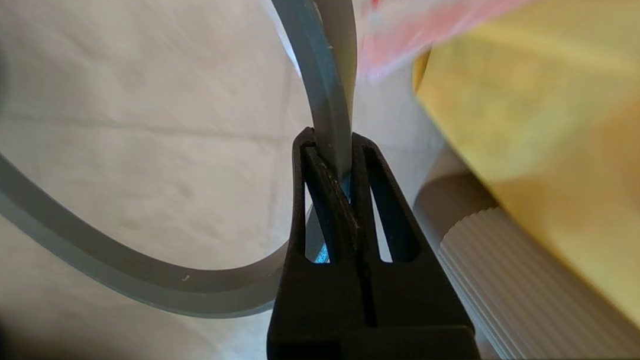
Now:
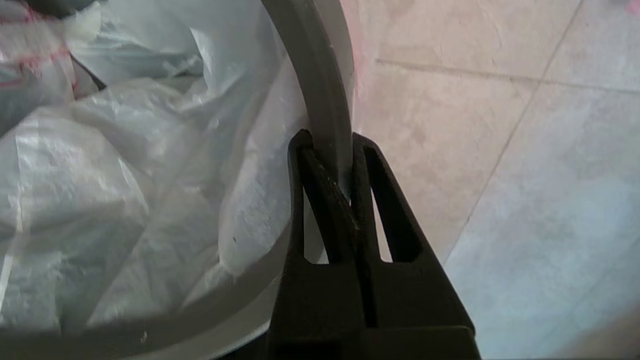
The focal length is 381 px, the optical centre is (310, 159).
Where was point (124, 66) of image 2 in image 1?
out of view
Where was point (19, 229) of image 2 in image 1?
out of view
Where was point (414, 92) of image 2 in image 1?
[168, 152]
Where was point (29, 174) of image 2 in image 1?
out of view
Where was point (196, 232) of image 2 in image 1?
out of view
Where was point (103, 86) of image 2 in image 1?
out of view
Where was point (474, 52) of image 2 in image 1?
[211, 115]
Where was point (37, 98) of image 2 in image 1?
out of view
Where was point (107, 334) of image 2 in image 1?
out of view
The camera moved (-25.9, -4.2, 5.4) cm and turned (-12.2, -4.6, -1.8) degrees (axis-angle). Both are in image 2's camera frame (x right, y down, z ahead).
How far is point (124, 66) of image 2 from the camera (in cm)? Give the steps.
Same point in image 1: out of view, so can't triangulate
Depth by eye ≈ 23.5 cm
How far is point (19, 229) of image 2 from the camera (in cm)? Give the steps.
Same point in image 1: out of view, so can't triangulate
Depth by eye ≈ 18.9 cm
